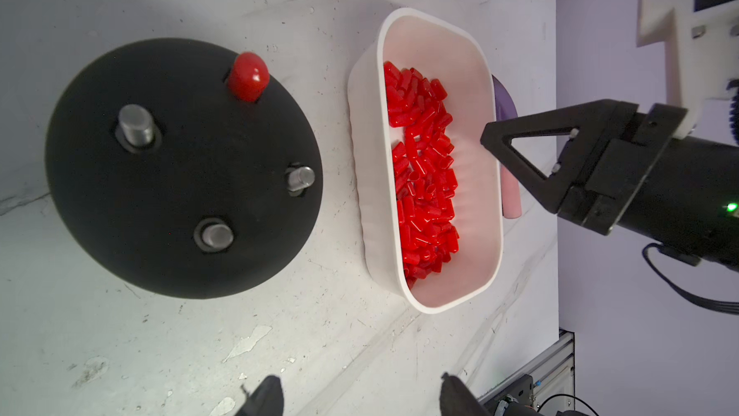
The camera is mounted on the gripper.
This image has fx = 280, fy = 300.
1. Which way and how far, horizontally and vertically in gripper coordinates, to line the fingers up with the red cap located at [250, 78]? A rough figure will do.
Move 4 centimeters left and 9 centimeters up.
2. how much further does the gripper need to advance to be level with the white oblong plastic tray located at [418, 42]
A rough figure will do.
It's 26 centimeters.
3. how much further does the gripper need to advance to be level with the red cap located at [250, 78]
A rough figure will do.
It's 5 centimeters.
